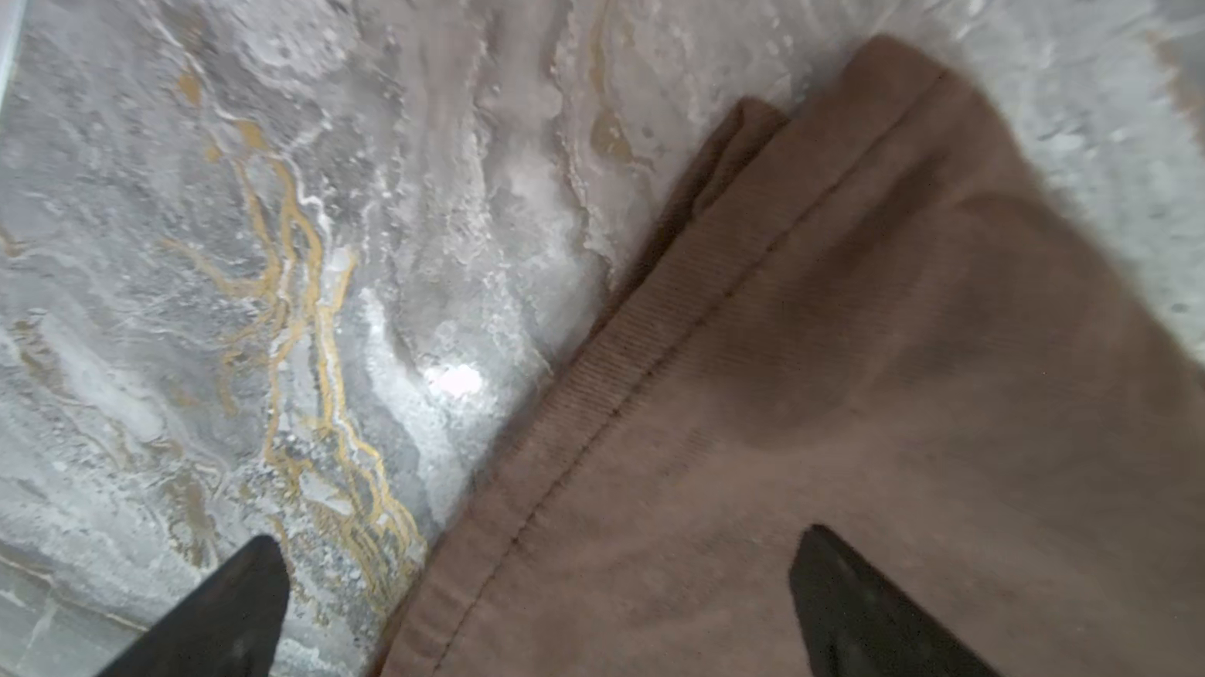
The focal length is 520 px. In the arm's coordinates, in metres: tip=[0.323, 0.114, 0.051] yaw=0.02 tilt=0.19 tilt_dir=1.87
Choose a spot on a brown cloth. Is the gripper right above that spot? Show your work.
Brown cloth: pixel (874, 355)
Spot straight below the gripper: (538, 452)
Error right in the image ≈ 0.069 m
Error up in the image ≈ 0.029 m
Image right, in the arm's axes = (cos(yaw), sin(yaw)) = (cos(0.02), sin(0.02)) = (1.000, 0.020)
Image up, in the arm's axes = (-sin(yaw), cos(yaw)) = (-0.020, 1.000)
Move = error right × image right + error up × image up = 0.069 × (1.000, 0.020) + 0.029 × (-0.020, 1.000) = (0.068, 0.030) m
Target = tip + move = (0.323, 0.114) + (0.068, 0.030) = (0.391, 0.144) m
Length of the move = √(0.068² + 0.030²) = 0.074 m
Lined up (within 0.02 m)? 0.074 ≥ 0.02, so no
